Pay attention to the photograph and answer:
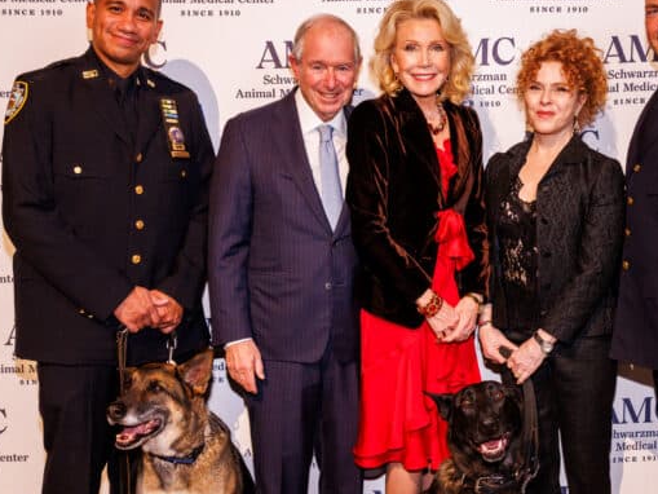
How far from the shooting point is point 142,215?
326 centimetres

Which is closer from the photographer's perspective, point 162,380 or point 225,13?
point 162,380

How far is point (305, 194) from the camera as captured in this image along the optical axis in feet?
10.8

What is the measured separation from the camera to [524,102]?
363 centimetres

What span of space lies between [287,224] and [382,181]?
0.33 m

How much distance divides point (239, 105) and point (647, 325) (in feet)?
5.38

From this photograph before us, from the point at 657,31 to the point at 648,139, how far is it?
316 millimetres

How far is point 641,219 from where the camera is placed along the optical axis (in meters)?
3.03

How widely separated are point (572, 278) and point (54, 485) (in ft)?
5.42

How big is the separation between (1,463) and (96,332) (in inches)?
42.4

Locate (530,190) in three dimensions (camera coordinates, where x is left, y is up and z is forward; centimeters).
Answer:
(-62, 17, 321)

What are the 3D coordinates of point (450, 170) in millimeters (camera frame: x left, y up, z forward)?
(-378, 239, 3260)

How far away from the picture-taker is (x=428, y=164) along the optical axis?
3.21m

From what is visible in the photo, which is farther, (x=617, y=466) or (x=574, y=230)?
(x=617, y=466)

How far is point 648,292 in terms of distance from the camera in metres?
3.01

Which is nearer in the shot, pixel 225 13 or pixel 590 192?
pixel 590 192

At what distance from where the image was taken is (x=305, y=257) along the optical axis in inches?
129

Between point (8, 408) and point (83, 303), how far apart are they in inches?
40.6

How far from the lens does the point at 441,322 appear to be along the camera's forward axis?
126 inches

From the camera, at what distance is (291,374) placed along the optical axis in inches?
131

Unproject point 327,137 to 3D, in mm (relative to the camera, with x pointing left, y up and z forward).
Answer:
(1, 344, 3349)
